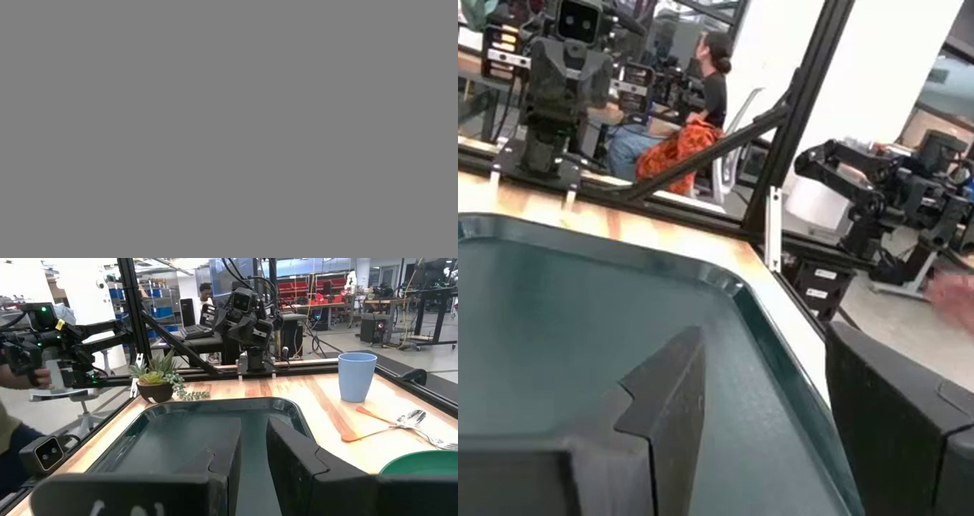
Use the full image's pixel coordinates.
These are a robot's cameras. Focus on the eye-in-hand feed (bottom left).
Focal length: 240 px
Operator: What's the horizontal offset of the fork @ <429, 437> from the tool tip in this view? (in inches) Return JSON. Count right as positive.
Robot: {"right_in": 12.6}
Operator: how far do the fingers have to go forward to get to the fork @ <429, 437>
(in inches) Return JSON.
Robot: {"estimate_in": 9.5}
